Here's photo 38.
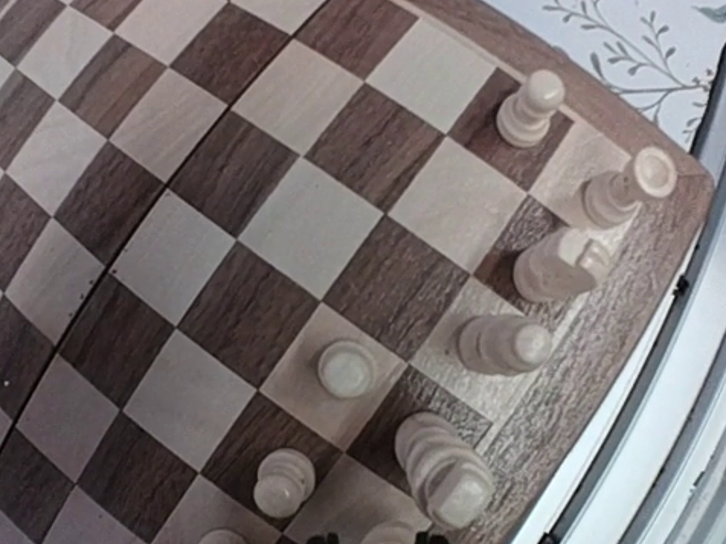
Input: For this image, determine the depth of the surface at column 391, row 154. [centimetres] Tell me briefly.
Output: Estimated at 14.9 cm.
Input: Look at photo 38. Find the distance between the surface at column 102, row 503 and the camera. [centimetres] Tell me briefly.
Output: 13.5 cm or so.
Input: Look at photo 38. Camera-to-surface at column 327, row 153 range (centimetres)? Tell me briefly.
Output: The surface at column 327, row 153 sits about 14.9 cm away.
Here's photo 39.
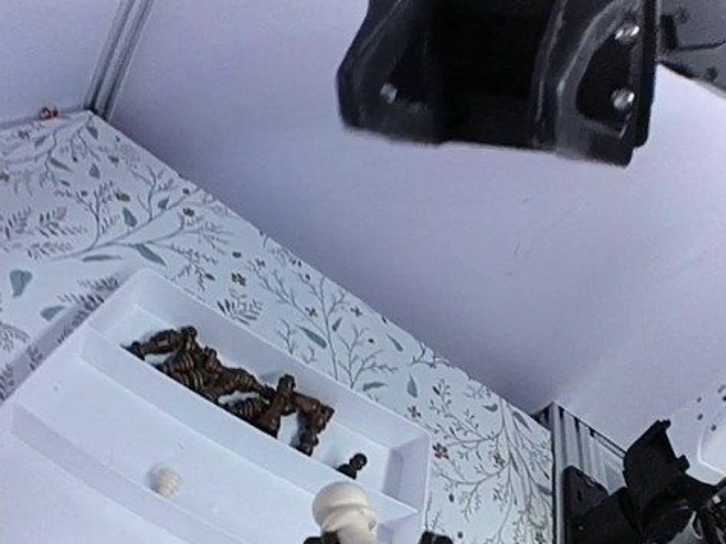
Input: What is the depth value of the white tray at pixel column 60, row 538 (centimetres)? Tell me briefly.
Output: Its depth is about 22.1 cm.
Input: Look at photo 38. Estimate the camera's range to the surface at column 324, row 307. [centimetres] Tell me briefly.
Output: Its depth is about 14.3 cm.
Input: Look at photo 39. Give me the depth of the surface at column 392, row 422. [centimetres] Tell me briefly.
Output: Close to 40.4 cm.
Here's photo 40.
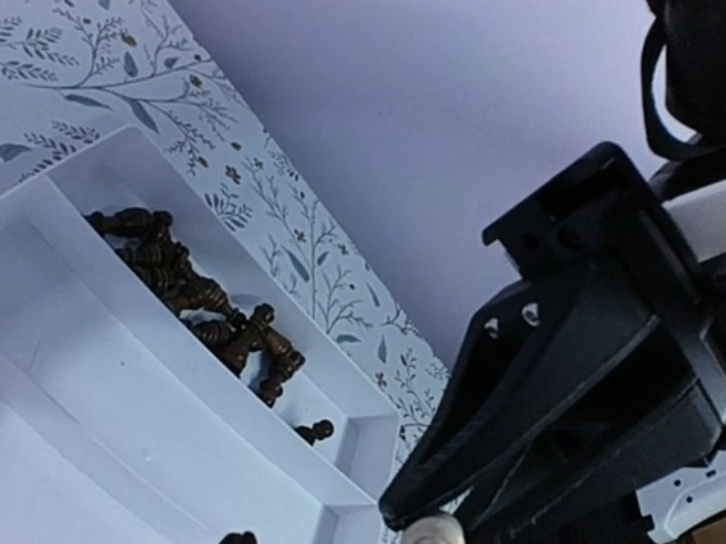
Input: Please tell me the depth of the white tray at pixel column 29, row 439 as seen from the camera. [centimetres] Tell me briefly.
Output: Approximately 18.0 cm.
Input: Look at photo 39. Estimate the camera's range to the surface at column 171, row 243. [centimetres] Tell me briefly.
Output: Somewhere near 47.5 cm.
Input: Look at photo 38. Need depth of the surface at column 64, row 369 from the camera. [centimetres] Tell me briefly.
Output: Depth: 14.0 cm.
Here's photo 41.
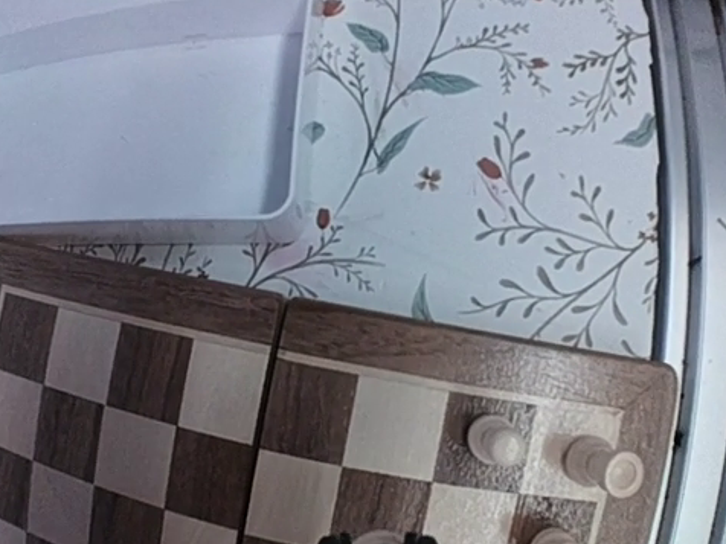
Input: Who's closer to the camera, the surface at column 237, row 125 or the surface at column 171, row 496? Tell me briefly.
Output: Pretty sure it's the surface at column 171, row 496.
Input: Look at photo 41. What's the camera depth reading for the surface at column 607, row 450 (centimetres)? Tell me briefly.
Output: Its depth is about 14.6 cm.
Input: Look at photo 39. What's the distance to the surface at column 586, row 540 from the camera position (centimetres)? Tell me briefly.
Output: 42.1 cm.
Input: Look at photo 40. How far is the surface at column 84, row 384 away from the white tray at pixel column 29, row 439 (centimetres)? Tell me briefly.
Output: I get 4.1 cm.
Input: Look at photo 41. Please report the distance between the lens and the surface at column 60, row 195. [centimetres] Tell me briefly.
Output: It's 21.0 cm away.
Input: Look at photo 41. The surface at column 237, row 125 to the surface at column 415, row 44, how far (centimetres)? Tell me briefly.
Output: The distance is about 8.7 cm.
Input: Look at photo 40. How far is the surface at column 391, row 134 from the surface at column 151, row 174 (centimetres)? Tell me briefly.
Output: Close to 28.8 cm.
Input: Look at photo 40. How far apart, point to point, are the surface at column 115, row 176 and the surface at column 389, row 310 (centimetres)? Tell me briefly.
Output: ~29.8 cm
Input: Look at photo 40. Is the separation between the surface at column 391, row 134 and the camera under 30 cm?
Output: No.
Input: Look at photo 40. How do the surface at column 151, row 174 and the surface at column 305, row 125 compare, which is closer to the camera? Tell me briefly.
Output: Going with the surface at column 151, row 174.
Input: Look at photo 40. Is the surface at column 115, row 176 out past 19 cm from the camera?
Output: Yes.
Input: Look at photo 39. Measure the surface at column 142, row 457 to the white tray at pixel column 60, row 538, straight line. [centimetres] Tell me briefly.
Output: Somewhere around 7.9 cm.
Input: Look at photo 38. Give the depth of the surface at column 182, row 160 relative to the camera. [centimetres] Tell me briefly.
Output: Around 14.8 cm.
